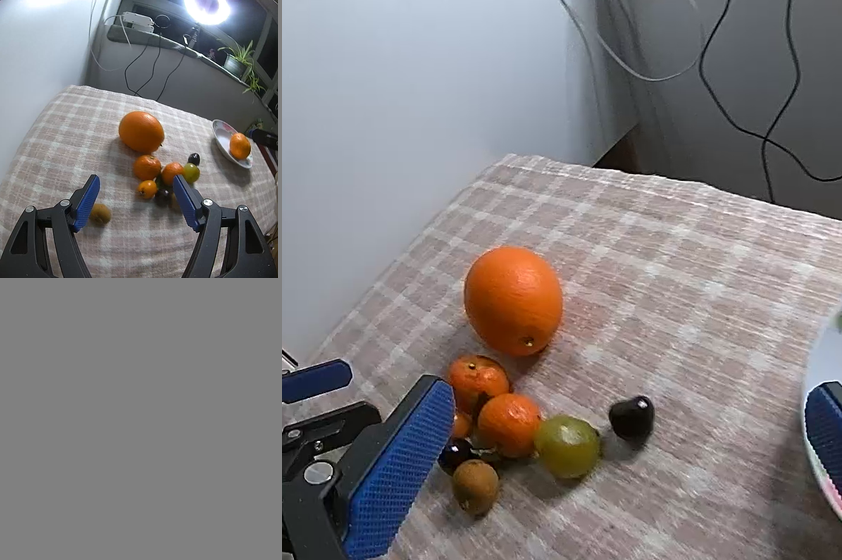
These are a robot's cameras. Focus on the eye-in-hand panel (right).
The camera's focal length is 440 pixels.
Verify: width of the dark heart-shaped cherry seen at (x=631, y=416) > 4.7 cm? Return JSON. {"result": false}
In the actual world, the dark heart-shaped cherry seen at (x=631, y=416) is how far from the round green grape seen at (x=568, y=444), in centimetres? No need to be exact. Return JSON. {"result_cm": 4}
